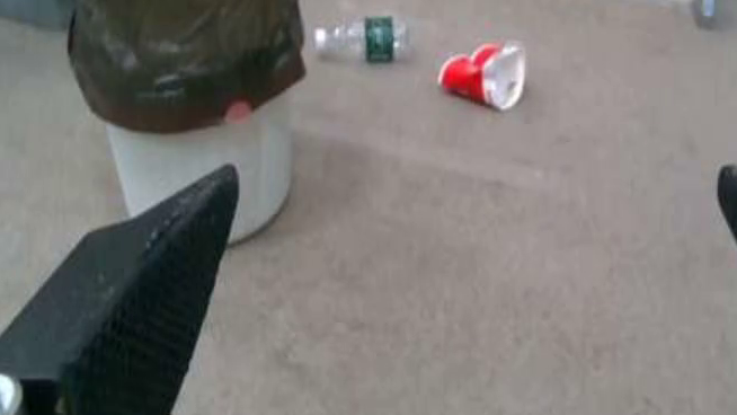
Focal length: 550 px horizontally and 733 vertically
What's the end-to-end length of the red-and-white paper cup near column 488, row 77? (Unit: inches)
5.8
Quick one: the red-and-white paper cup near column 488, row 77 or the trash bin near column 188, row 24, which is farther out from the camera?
red-and-white paper cup
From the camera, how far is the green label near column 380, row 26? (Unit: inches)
40.8
